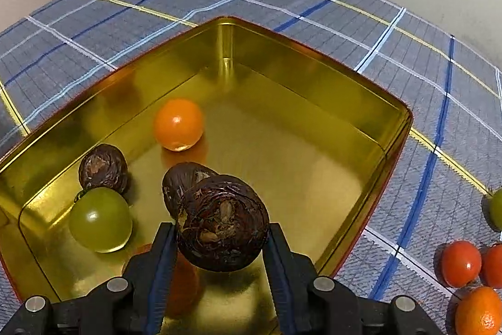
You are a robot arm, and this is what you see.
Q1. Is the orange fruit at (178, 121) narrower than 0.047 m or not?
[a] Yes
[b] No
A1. [a] Yes

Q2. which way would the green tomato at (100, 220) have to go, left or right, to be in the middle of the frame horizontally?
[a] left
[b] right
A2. [b] right

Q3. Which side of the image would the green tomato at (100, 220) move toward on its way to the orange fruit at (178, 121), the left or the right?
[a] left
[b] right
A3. [b] right

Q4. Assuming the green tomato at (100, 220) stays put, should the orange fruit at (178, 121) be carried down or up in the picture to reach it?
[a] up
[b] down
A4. [b] down

